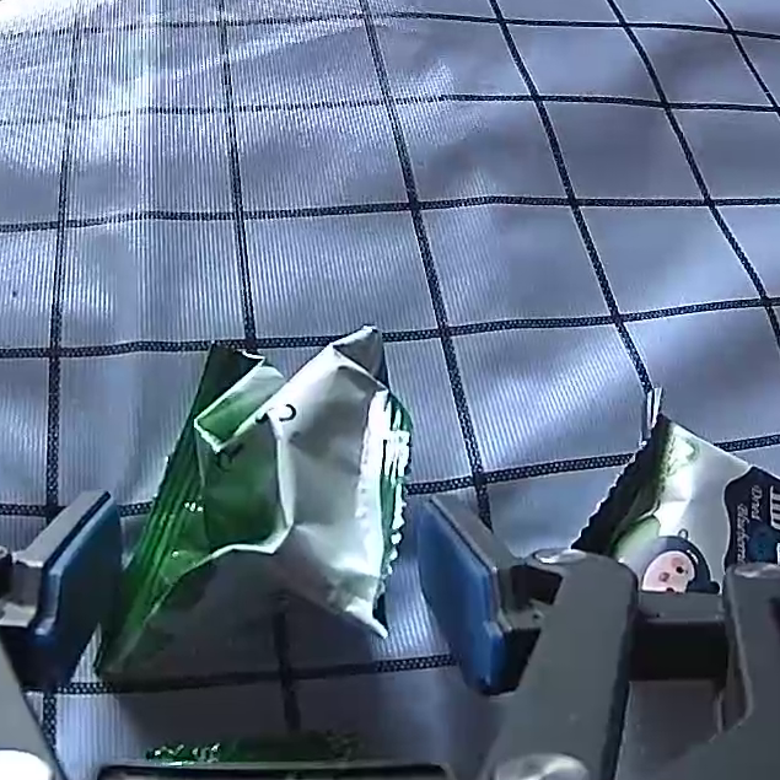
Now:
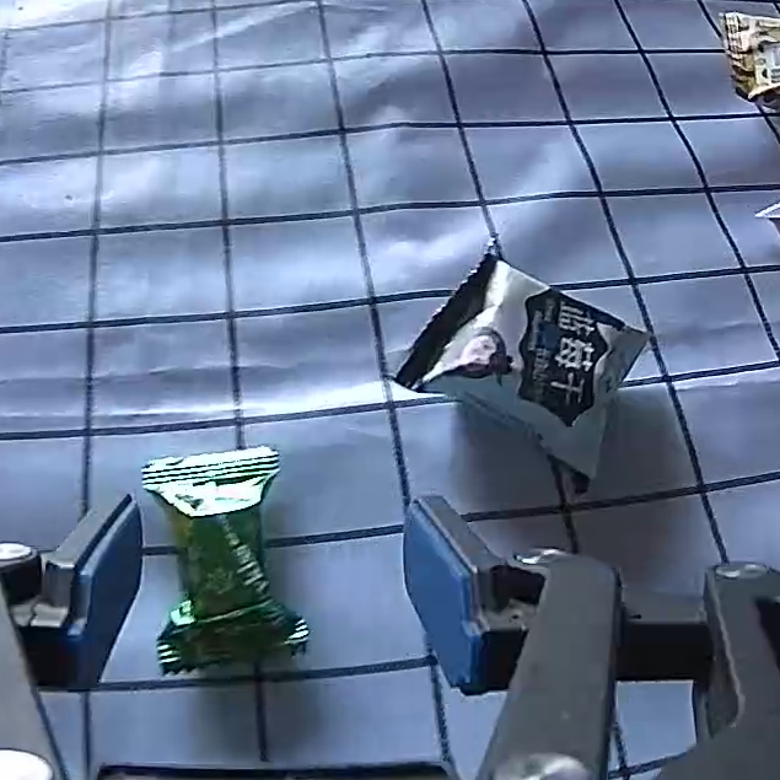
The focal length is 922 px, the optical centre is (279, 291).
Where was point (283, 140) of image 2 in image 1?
[330, 215]
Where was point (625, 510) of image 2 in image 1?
out of view
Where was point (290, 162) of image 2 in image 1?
[340, 244]
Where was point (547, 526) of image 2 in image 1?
out of view
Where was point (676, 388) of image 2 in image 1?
out of view
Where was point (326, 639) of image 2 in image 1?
out of view
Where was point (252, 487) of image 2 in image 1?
out of view
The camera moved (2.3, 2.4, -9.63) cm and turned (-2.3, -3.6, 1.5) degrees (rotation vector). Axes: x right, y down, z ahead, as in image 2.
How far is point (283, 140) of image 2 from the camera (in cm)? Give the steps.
Same point in image 1: (330, 215)
Lens distortion: small
Corrected for the turn = (330, 215) rotated by (2.3, 3.6, -1.5) degrees = (386, 175)
Shift in x = 386 - 283 = 103 px
Pixels from centre = 386 - 279 = 107 px
Depth = (focal length * move right - pixels from centre * move ahead) / shift = (922 * 2.3 - 107 * (-9.63)) / 103 = (2120.6 - (-1030.41)) / 103 = 3151.01 / 103 = 30.6 cm
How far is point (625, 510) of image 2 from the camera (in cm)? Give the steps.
Same point in image 1: out of view, so can't triangulate
Estimated depth: about 22.2 cm
